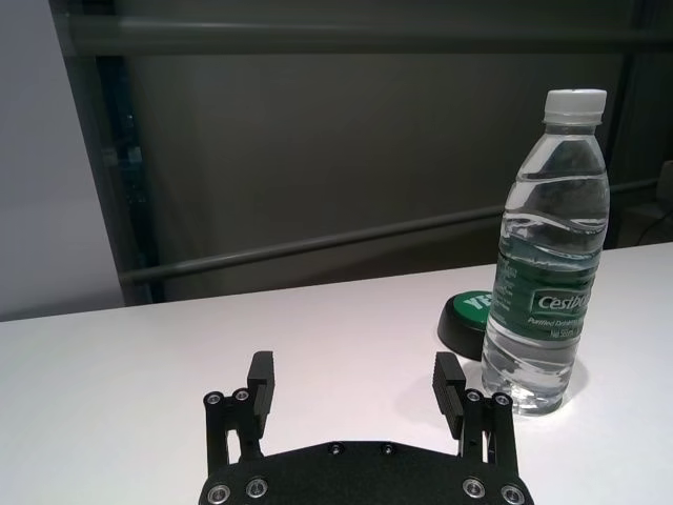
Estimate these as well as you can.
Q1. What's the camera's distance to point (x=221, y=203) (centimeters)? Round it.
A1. 91 centimeters

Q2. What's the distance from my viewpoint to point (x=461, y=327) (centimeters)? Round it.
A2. 38 centimeters

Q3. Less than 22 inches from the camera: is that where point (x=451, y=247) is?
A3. no

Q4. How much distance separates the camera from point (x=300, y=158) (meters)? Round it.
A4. 0.92 meters

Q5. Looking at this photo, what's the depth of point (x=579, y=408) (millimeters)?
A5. 324 millimeters

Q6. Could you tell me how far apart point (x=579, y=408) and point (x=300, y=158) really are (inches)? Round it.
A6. 29 inches

